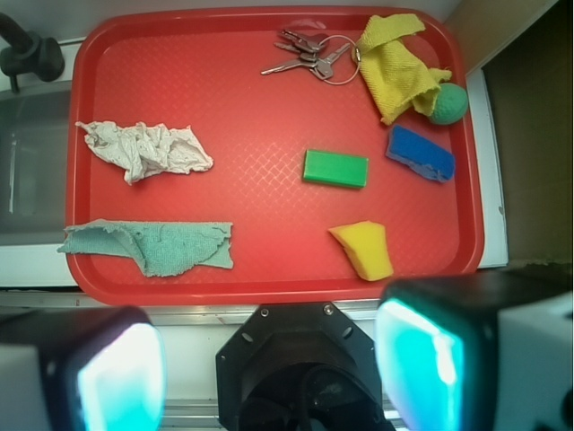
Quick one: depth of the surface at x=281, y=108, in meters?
0.30 m

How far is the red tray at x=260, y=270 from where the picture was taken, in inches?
11 in

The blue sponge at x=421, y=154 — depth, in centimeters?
28 cm

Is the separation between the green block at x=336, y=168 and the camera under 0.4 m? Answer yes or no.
yes

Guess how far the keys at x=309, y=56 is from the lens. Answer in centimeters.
30 cm

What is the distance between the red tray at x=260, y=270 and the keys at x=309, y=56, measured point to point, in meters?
0.23 m

